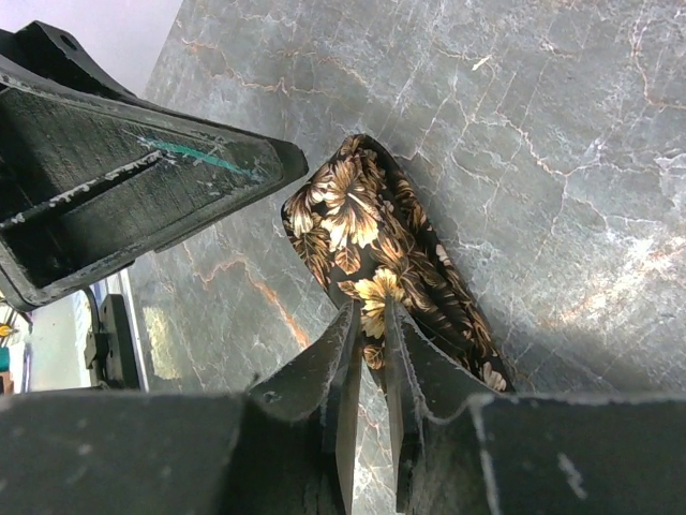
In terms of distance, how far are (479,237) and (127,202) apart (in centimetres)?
11.1

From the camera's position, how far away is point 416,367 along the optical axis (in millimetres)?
90

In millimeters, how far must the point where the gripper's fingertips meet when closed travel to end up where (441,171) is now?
54

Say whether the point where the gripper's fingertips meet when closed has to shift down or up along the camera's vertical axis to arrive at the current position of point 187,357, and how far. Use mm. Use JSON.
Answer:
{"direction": "down", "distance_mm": 45}

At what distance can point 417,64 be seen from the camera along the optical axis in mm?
172

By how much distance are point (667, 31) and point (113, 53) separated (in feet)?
1.484

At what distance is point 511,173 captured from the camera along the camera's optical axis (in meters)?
0.139

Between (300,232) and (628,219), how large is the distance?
0.100 m

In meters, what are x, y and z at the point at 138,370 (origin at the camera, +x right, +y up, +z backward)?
(-0.149, -0.083, -0.351)

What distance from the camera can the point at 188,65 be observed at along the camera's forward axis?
330 mm

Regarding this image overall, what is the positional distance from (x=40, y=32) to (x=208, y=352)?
170mm

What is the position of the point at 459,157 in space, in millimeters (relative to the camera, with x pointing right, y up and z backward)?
(39, 34, -154)

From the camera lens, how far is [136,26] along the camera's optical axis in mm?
419

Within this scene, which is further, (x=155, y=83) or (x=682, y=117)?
(x=155, y=83)

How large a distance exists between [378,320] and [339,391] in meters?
0.064

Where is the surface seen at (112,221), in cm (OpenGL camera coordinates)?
(-7.2, 1.1, -15.0)

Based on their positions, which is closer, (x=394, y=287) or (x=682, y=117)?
(x=682, y=117)

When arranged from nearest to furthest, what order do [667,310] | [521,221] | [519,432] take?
[519,432] < [667,310] < [521,221]

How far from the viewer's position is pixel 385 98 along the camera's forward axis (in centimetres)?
18.2

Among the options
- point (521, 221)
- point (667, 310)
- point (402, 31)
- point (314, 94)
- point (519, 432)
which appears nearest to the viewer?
point (519, 432)

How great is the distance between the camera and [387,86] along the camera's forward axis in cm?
18.2

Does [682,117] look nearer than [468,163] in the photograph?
Yes

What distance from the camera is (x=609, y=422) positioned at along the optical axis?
0.031 metres

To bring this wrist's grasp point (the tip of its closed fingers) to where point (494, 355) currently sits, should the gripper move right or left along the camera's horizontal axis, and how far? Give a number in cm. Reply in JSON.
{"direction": "right", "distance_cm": 3.5}

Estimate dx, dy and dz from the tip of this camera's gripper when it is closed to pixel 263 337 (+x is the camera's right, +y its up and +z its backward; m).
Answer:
(-0.049, -0.022, -0.083)

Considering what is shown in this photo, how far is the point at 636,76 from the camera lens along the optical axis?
0.114 m

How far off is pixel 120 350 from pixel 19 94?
25.2 centimetres
